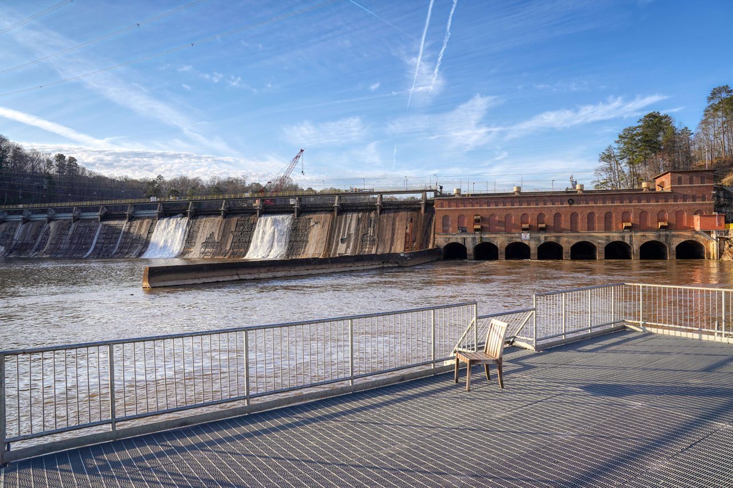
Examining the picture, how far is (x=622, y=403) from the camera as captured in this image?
6680 millimetres

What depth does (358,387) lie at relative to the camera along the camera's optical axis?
7480 mm

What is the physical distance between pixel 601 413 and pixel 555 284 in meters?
25.6

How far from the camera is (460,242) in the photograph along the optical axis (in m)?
54.3

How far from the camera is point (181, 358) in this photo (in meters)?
12.8

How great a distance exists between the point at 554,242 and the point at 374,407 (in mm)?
54673

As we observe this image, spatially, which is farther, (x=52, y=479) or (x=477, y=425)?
(x=477, y=425)

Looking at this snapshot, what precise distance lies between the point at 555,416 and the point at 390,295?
19761 mm

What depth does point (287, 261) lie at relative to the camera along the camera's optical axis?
121 ft

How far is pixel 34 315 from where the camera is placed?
20609mm

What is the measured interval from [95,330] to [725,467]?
1806 centimetres

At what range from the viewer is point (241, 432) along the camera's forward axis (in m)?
5.84

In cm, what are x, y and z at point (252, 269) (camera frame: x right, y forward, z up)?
(-833, 3497, -184)

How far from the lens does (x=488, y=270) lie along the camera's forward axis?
4103 centimetres

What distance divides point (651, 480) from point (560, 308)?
52.7 ft

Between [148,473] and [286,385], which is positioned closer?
[148,473]

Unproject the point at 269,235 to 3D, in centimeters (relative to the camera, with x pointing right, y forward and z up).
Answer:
(-1223, 6041, 101)

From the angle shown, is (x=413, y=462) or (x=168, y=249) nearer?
(x=413, y=462)

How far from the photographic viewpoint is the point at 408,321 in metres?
18.2

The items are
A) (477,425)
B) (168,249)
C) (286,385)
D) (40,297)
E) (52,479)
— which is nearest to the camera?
(52,479)

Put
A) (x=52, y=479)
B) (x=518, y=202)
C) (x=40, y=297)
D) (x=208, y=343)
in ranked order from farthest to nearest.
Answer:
(x=518, y=202), (x=40, y=297), (x=208, y=343), (x=52, y=479)

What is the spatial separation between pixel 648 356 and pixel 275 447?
7527 mm

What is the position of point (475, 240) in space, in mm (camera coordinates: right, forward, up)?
(12360, 54312, 389)
